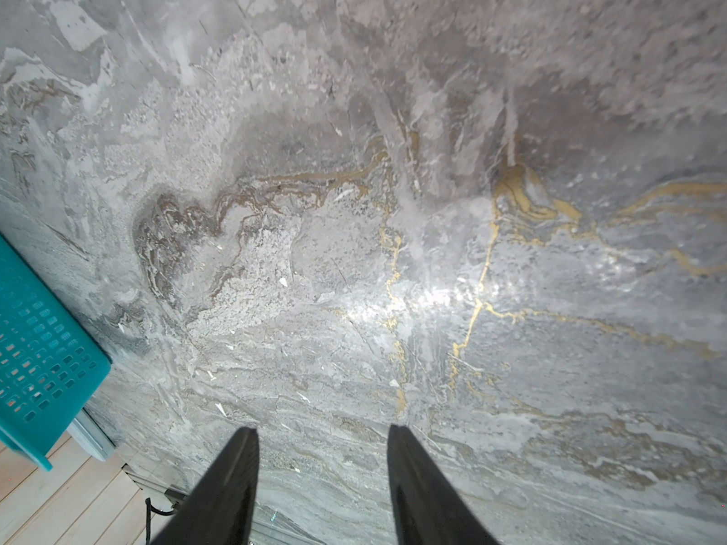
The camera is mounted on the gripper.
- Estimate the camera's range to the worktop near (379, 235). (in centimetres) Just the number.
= 14.0
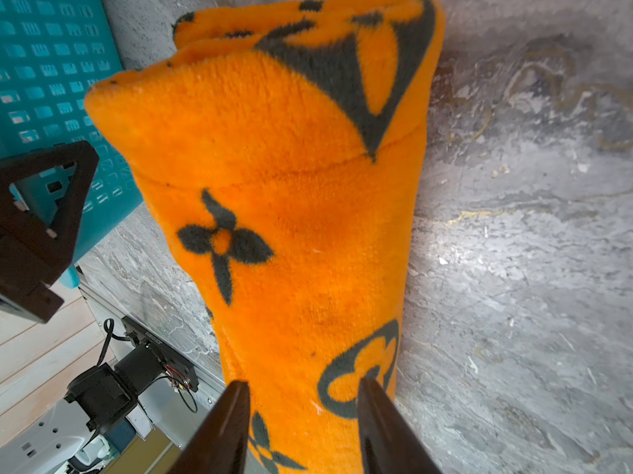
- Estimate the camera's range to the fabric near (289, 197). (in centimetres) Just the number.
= 9.7
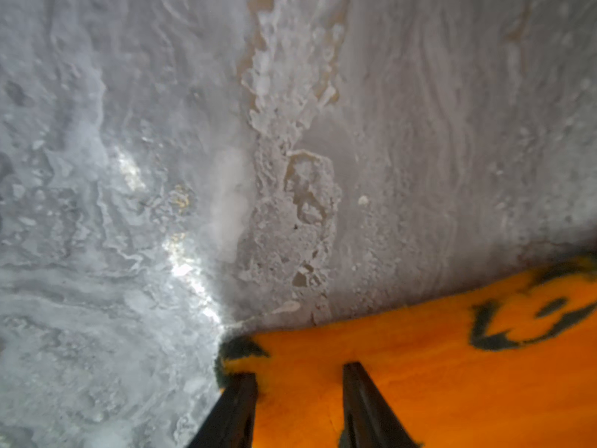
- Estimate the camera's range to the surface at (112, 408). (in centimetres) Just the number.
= 10.3
